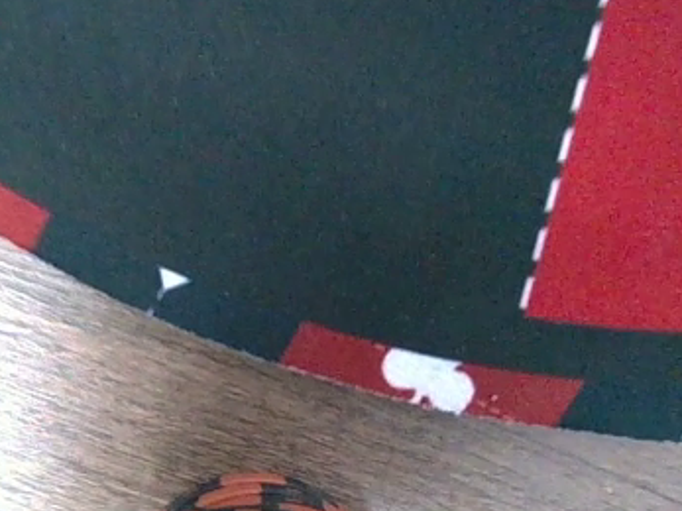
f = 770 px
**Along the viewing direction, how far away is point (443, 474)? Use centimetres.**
12.8

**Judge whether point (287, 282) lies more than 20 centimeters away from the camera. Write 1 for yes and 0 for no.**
0

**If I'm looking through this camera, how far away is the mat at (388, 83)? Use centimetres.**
11.6

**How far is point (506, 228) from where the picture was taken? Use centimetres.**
12.2

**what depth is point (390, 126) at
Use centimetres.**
11.7

